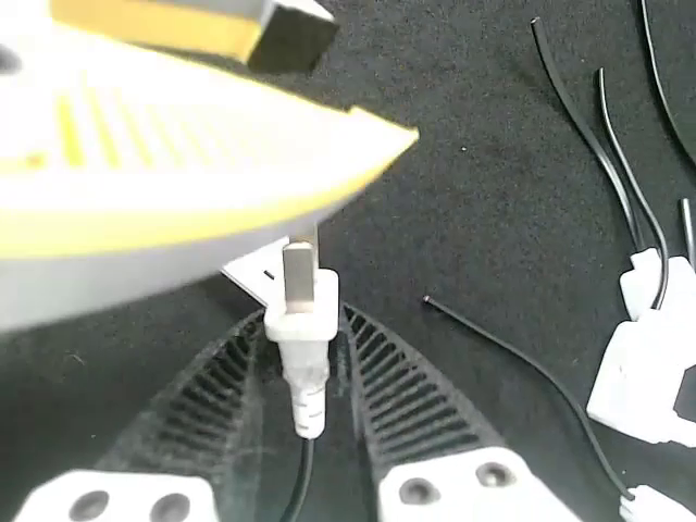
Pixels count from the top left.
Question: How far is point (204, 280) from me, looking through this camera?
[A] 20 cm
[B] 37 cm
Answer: [A]

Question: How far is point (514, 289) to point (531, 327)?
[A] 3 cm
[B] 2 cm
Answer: [B]

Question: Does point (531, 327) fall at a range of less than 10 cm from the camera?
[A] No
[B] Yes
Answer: [A]

